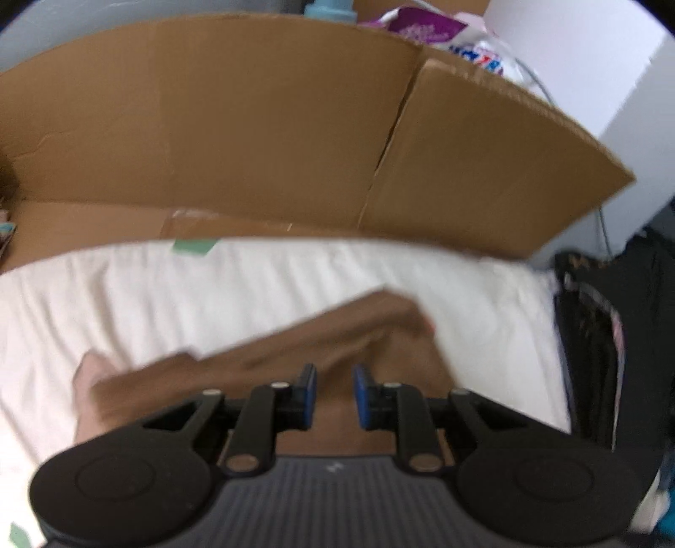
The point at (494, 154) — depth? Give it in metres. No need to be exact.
about 0.20 metres
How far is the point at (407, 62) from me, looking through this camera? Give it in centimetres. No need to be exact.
about 17 centimetres
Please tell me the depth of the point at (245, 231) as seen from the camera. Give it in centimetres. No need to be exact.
about 31 centimetres
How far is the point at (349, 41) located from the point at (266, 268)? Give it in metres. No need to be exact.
about 0.20 metres
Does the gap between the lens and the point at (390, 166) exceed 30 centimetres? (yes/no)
no
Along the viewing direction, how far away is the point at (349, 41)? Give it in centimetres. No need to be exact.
about 16 centimetres
